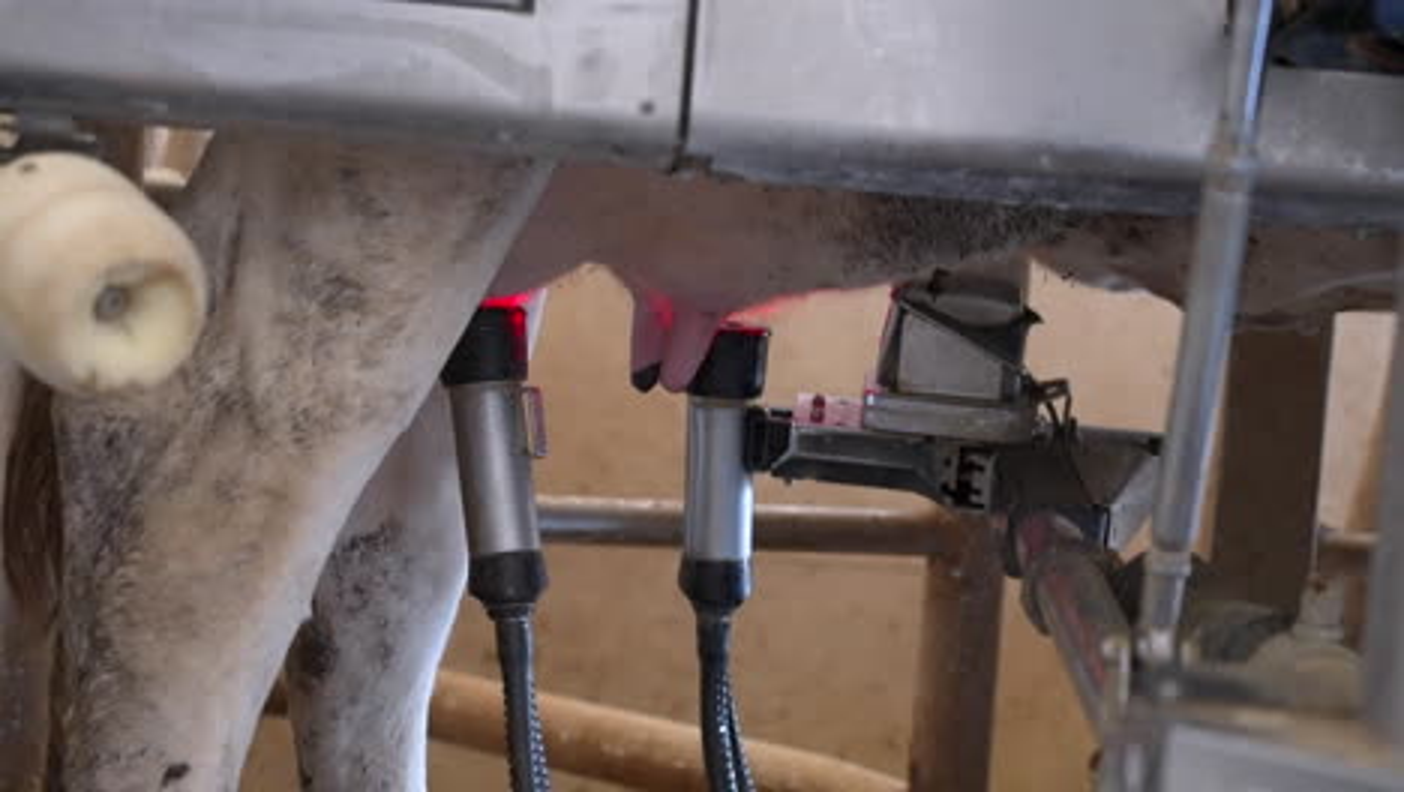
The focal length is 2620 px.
depth to the metal pipe at (766, 526):
2.56 meters
